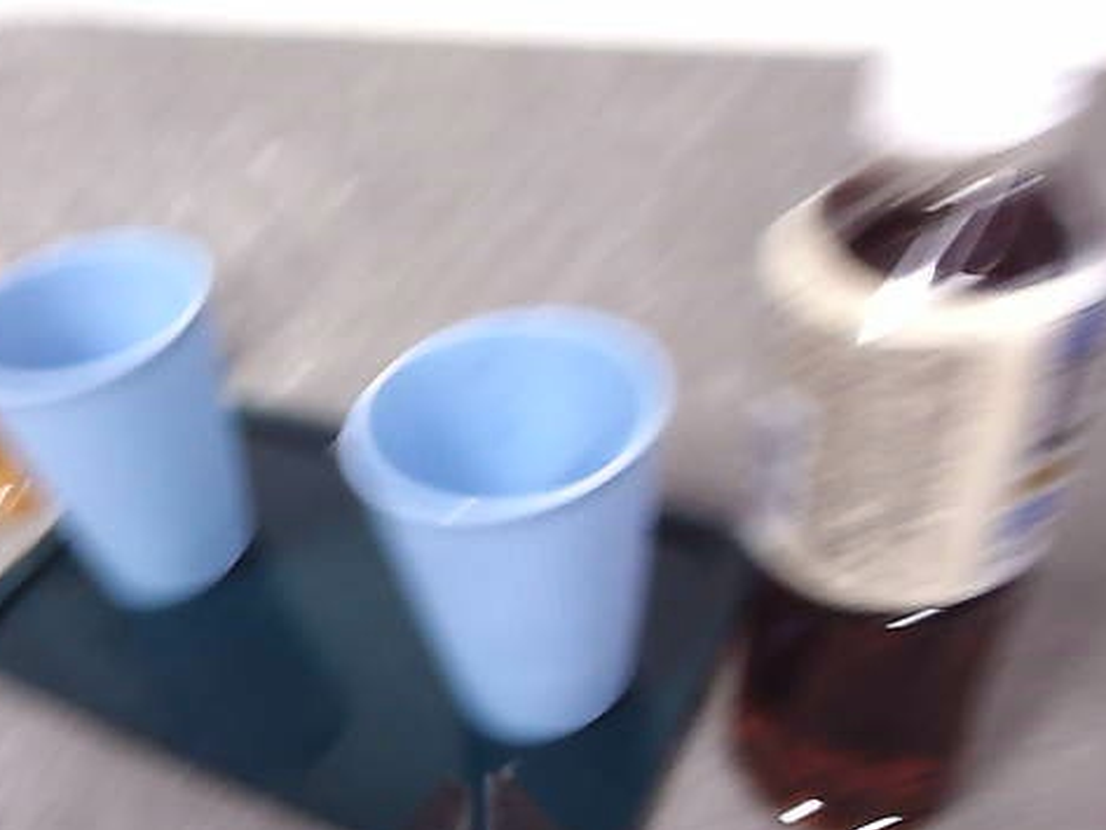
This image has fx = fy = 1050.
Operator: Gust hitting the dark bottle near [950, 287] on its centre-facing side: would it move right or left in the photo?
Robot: right
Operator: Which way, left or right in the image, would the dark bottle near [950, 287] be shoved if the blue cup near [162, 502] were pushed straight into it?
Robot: right
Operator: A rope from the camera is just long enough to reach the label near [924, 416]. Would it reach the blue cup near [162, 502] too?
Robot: no
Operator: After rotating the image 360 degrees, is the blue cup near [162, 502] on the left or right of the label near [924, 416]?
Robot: left
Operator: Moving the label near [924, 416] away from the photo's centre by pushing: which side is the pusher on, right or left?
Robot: left
